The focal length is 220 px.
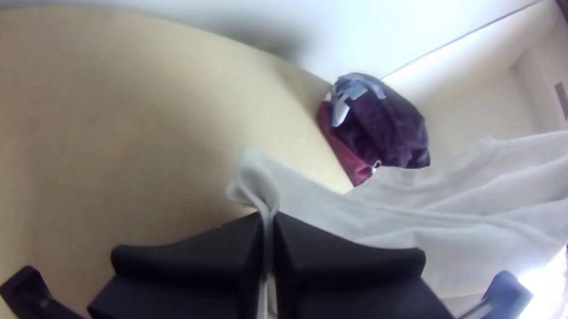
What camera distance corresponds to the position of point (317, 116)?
15.53 inches

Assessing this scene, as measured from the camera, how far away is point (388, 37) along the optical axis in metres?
0.546

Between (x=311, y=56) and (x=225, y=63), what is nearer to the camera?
(x=225, y=63)

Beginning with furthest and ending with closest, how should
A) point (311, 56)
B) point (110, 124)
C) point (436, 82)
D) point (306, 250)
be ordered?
point (436, 82)
point (311, 56)
point (110, 124)
point (306, 250)

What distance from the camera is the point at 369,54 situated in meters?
0.635

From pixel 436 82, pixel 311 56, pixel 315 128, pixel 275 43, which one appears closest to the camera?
pixel 315 128

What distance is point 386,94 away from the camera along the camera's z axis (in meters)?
0.406

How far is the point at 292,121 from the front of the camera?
332 mm

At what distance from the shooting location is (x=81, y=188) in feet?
0.357

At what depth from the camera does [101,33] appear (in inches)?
5.68

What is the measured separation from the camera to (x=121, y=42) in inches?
6.42

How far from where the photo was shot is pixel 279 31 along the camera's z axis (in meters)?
0.448

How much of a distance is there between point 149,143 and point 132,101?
46 mm

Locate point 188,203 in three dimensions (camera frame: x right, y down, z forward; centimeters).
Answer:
(-8.2, 3.8, 17.4)

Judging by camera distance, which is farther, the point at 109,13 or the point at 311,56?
the point at 311,56

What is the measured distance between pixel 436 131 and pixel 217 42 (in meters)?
1.708

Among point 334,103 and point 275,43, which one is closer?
point 334,103

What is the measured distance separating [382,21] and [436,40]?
1.087 ft

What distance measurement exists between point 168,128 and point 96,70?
0.099 m

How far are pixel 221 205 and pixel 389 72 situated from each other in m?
0.868

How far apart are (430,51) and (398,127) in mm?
594

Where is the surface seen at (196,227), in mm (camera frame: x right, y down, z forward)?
(-74, 58, 171)

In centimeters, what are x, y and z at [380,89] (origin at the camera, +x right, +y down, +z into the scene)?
(19.7, -14.0, 39.9)
